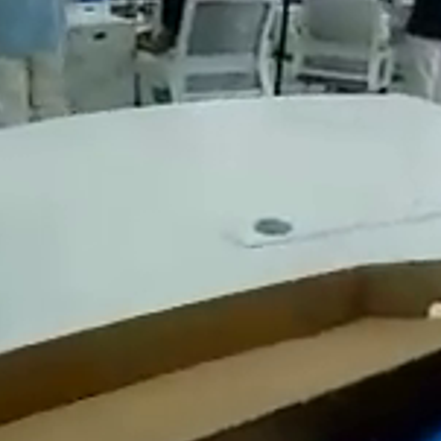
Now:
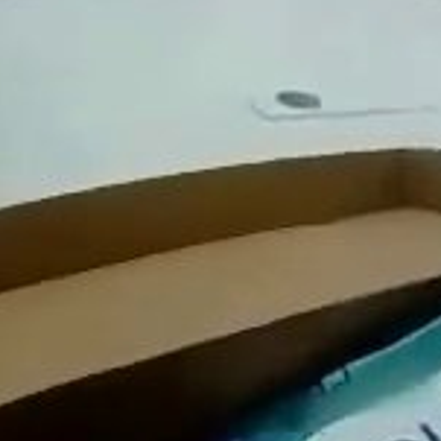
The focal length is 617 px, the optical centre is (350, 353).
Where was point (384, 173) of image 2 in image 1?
[347, 289]
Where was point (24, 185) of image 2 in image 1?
[42, 320]
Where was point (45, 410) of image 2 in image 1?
out of view
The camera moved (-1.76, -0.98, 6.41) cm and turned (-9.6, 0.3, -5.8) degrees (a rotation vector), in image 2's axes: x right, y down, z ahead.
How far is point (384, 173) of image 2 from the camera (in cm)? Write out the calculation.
Same point in image 1: (347, 289)
Lens distortion: too large to triangulate
Estimated depth ≈ 37.1 cm
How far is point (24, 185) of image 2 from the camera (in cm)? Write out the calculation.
Same point in image 1: (42, 320)
Lens distortion: too large to triangulate
Estimated depth ≈ 35.7 cm
